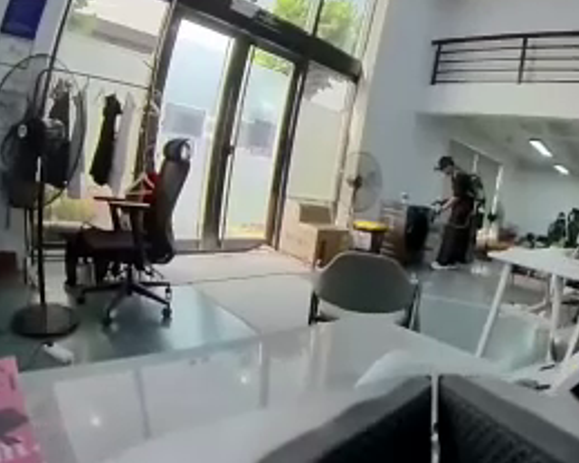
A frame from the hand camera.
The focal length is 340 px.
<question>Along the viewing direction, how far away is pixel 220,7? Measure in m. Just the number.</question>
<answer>3.197</answer>
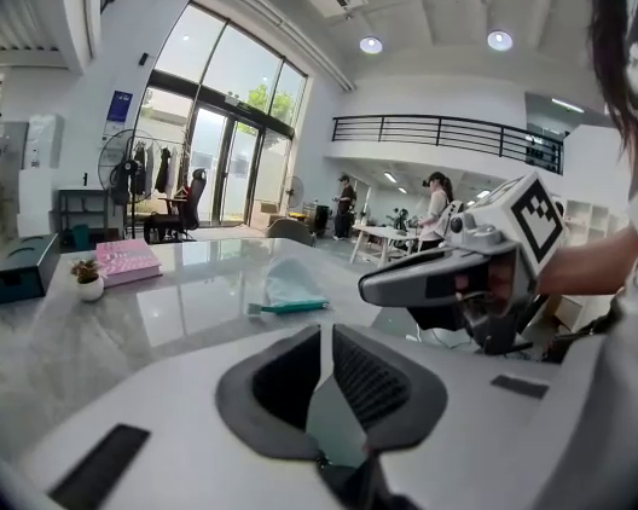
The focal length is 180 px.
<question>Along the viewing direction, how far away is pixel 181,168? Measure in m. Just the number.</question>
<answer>2.415</answer>
